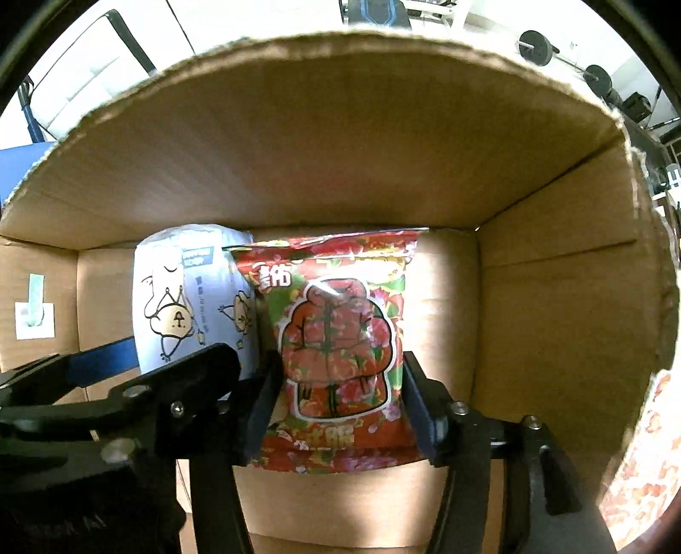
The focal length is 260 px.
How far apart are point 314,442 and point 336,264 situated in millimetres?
77

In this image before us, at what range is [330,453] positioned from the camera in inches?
3.97

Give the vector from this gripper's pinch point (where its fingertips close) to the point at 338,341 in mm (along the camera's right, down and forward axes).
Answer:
(-1, -17, -35)

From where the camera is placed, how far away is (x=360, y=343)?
9.4 centimetres

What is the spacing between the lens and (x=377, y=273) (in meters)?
0.10

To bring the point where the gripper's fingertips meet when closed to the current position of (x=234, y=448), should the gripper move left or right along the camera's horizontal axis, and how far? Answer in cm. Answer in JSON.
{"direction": "left", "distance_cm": 2.9}

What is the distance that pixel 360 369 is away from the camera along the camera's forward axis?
95mm

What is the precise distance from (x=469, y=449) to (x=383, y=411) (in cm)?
4.8

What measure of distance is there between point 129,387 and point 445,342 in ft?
0.47

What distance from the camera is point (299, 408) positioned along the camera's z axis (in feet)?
0.32

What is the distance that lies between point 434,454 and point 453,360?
81 millimetres

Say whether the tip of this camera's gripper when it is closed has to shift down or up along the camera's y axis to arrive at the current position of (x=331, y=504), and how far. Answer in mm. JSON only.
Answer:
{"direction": "down", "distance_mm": 114}

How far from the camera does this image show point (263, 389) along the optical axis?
84mm

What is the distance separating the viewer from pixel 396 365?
9.8 cm

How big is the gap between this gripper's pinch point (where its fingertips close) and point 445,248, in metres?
0.08

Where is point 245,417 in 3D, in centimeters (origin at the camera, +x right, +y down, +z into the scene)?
(-2.8, 3.8, 6.8)

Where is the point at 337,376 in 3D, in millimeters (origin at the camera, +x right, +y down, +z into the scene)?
(0, 33, 96)

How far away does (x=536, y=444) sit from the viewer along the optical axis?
0.169 ft

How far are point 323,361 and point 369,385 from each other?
20 mm

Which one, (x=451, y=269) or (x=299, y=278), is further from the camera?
(x=451, y=269)

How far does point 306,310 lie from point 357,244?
0.03m

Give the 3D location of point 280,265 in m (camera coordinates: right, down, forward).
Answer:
(-0.022, -0.009, 0.095)

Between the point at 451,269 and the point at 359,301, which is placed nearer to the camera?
the point at 359,301

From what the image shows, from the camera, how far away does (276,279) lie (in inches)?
3.77

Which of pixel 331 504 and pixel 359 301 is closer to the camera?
pixel 359 301

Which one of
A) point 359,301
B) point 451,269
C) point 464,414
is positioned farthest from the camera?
point 451,269

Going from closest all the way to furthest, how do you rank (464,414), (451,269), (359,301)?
(464,414), (359,301), (451,269)
